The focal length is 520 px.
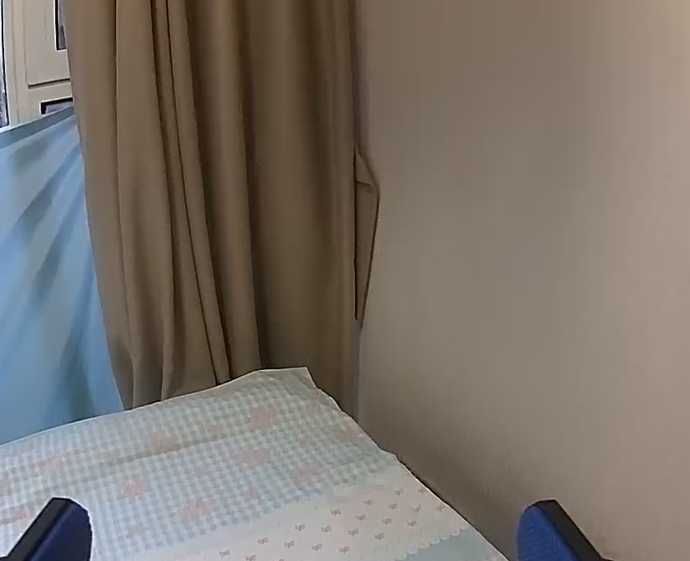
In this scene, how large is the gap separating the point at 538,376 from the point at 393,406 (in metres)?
0.42

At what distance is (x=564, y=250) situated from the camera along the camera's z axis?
28.76 inches

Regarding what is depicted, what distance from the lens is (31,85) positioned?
2.927 ft

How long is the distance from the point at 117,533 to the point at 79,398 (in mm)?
525

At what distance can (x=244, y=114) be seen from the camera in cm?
108.9

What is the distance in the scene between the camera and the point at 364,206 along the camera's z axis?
1.19 meters

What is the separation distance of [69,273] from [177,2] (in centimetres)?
62.3

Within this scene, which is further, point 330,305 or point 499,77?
point 330,305

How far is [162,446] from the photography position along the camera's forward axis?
2.786ft

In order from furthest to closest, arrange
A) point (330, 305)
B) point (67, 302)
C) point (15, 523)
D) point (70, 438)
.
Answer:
point (330, 305)
point (67, 302)
point (70, 438)
point (15, 523)

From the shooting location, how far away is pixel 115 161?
2.884 feet

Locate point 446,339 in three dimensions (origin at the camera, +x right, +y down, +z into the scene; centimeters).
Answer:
(19.9, 11.2, 98.8)

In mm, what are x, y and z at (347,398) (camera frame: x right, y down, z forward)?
(7, 293, 1254)

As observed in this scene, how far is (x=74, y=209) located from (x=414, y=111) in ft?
2.41

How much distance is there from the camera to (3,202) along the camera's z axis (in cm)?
90.6

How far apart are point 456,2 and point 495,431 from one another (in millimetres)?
792

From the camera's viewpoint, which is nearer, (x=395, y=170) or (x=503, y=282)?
(x=503, y=282)

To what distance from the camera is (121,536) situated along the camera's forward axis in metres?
0.65

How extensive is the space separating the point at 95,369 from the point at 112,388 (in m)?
0.07

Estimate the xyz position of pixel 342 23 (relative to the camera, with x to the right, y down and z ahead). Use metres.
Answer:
(0.005, -0.608, 1.102)

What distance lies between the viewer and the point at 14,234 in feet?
3.06

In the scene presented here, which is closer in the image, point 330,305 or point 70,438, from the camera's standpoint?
point 70,438

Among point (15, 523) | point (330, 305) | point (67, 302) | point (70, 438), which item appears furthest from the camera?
point (330, 305)
